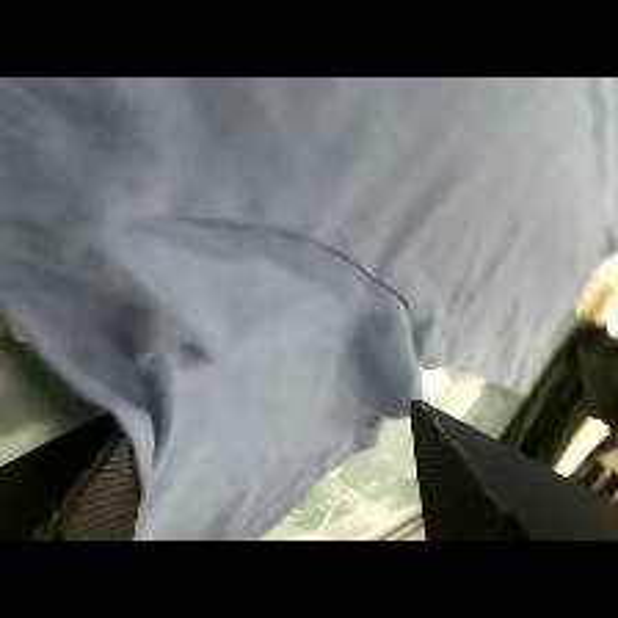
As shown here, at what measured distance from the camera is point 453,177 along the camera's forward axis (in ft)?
0.869

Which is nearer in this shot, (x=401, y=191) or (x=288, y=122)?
(x=288, y=122)

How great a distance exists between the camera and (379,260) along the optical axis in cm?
25.3

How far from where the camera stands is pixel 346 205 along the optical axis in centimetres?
21.6

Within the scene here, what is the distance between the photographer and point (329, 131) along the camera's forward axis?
0.188m

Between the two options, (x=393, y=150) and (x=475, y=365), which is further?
(x=475, y=365)

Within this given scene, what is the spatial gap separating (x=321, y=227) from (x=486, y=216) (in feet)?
0.434

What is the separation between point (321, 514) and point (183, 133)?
25.7 cm

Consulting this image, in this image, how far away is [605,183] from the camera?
1.445 feet

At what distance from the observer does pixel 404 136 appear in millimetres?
220

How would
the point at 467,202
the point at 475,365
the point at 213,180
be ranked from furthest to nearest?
the point at 475,365 > the point at 467,202 > the point at 213,180

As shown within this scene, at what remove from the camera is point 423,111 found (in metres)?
0.221

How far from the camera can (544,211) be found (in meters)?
0.376

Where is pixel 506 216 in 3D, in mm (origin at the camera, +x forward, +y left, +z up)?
(334, -110, 52)

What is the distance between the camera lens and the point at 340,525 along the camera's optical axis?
39.5cm

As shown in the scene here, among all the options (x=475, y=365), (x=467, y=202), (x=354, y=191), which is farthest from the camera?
(x=475, y=365)

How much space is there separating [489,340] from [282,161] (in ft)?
0.940

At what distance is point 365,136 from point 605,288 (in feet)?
1.669

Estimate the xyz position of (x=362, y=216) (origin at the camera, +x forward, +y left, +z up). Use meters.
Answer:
(0.227, -0.026, 0.035)

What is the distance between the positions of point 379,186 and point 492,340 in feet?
0.792

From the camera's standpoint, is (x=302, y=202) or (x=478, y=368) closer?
(x=302, y=202)

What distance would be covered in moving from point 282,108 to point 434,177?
10.1 cm

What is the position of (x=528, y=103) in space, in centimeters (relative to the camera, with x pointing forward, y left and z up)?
(28.1, -10.2, 9.2)
